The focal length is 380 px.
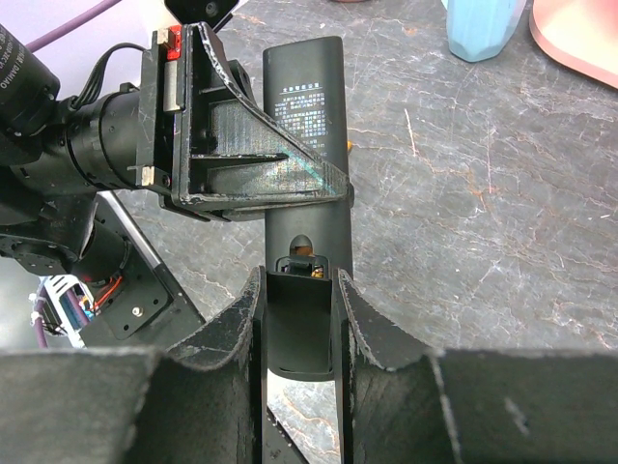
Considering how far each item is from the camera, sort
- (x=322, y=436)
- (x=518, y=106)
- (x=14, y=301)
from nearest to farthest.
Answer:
(x=322, y=436) < (x=518, y=106) < (x=14, y=301)

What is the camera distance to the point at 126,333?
39.6 cm

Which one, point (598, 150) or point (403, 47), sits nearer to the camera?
point (598, 150)

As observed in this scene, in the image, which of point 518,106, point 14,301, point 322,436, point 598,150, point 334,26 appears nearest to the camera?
point 322,436

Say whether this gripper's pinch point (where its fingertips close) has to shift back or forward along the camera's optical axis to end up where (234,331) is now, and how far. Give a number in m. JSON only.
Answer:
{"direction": "back", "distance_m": 0.061}

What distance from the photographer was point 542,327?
32.7 cm

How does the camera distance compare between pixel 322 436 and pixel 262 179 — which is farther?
pixel 322 436

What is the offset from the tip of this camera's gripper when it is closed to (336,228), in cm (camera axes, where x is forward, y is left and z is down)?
(4.2, -1.7, -2.0)

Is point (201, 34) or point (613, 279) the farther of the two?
point (613, 279)

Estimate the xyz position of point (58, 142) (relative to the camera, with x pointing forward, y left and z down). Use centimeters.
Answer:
(21.7, 14.5, -5.2)

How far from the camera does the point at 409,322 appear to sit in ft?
1.155

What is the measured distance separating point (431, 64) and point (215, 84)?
0.366 m

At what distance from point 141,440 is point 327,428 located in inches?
13.11

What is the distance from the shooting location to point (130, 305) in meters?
0.407

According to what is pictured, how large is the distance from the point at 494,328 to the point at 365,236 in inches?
5.81

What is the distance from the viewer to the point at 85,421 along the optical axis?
0.099 feet

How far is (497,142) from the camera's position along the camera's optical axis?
409 millimetres

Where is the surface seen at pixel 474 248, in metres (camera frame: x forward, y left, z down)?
(0.368, -0.164, 0.016)

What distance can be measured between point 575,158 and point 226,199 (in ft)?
1.235

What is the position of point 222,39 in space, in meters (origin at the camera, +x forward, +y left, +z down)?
(0.578, 0.131, -0.298)

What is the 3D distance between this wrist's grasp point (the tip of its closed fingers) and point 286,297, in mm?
10

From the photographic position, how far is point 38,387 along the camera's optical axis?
32 mm

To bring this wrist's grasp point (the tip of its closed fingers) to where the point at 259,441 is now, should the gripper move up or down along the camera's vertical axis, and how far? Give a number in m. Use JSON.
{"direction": "down", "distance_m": 0.032}

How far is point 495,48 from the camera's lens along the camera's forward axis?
1.427 ft

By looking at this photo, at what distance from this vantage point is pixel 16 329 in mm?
437

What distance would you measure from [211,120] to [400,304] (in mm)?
248

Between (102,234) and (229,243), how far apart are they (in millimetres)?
134
